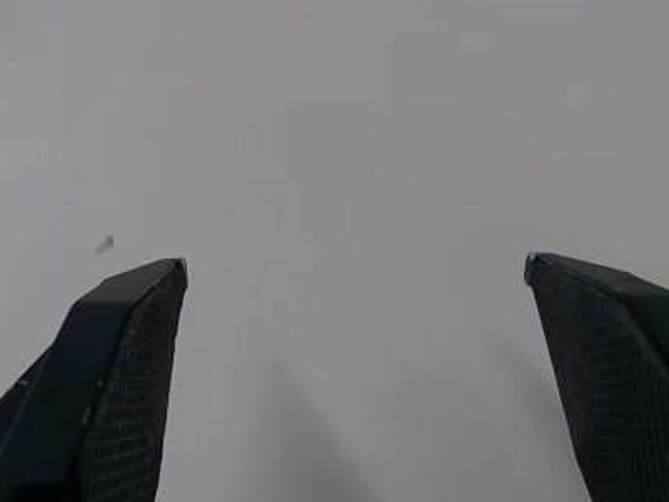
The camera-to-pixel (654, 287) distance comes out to 8 cm.
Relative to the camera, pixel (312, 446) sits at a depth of 16 cm.
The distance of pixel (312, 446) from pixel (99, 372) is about 10 cm.
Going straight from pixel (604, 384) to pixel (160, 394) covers 5 cm.
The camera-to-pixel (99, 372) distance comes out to 7 cm.
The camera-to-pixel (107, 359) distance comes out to 7 cm.
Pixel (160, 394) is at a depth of 8 cm.
